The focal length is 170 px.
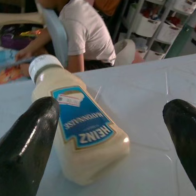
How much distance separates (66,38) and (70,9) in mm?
128

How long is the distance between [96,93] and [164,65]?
0.664ft

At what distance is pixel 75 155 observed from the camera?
11.9 cm

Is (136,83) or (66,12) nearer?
(136,83)

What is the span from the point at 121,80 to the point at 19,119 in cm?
20.1

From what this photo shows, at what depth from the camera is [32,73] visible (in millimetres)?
195

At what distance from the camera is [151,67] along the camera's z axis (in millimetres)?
318

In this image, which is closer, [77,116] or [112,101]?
[77,116]

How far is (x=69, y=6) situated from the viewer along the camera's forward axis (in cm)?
68.3

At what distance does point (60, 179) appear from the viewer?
0.130 m

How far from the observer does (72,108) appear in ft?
0.488

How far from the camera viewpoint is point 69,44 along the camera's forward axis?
691mm

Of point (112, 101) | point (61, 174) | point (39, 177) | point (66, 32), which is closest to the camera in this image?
point (39, 177)

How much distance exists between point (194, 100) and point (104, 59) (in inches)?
25.67

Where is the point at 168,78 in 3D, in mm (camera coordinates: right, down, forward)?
(131, -35, 305)

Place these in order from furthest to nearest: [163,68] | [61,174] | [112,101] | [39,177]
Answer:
[163,68], [112,101], [61,174], [39,177]

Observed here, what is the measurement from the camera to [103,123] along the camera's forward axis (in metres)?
0.143

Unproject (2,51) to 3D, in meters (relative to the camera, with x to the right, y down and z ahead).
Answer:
(-0.518, -0.253, 0.903)

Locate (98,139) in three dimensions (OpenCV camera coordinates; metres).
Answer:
(0.001, 0.032, 0.128)

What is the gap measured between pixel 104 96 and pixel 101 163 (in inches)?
4.17

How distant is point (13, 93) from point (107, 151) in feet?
0.399

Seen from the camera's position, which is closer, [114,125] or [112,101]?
[114,125]

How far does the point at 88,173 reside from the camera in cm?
12.4
